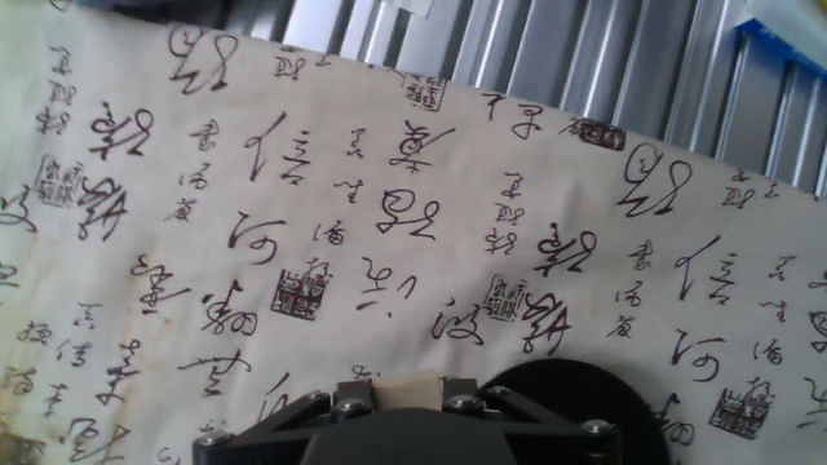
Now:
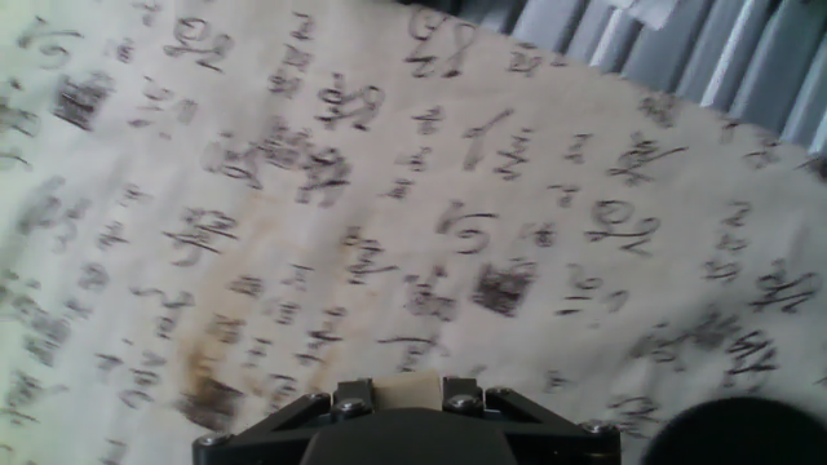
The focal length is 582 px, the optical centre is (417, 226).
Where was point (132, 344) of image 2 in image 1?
out of view
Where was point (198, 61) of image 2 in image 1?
out of view
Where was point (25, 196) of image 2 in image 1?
out of view
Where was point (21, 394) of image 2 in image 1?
out of view
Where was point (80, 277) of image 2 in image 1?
out of view
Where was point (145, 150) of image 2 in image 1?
out of view
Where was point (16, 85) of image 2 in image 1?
out of view
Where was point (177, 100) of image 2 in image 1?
out of view
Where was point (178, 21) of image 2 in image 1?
out of view
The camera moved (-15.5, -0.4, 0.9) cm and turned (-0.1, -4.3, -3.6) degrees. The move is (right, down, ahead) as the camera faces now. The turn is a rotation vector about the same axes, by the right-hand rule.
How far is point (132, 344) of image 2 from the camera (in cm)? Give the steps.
Same point in image 1: out of view, so can't triangulate
Estimated depth ~ 38.5 cm
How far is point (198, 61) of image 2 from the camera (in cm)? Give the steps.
Same point in image 1: out of view, so can't triangulate
Estimated depth ~ 39.6 cm
